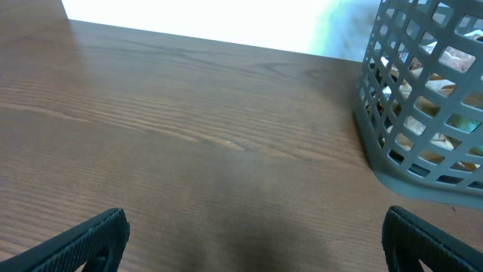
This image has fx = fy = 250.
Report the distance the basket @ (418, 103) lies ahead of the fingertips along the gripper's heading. 14.8cm.
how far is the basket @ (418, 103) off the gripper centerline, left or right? Right 16.4cm.
